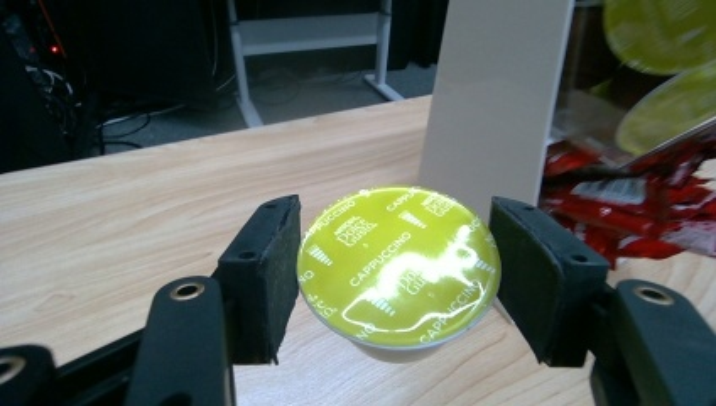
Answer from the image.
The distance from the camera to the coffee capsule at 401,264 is 8.5 centimeters.
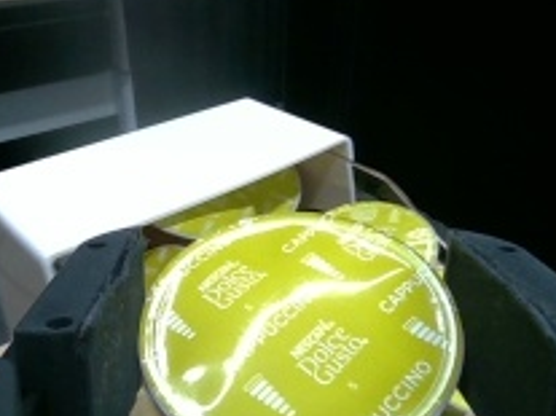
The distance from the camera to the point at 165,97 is 201.8 centimeters.
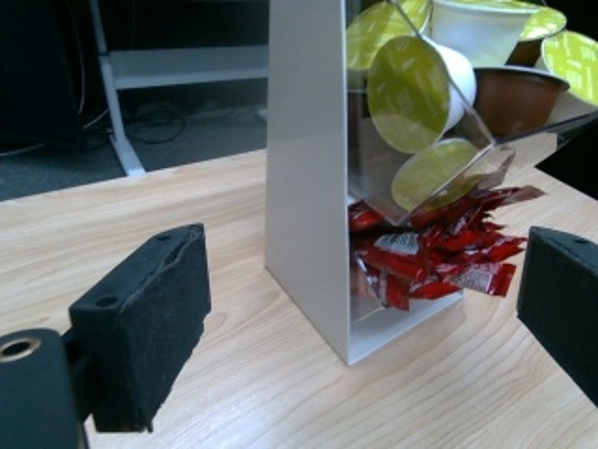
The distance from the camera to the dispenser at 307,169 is 26.5 centimeters.
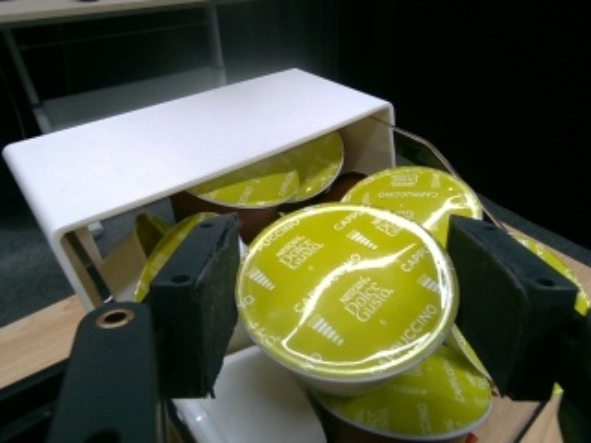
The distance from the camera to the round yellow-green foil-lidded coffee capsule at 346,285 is 8.6 centimeters.
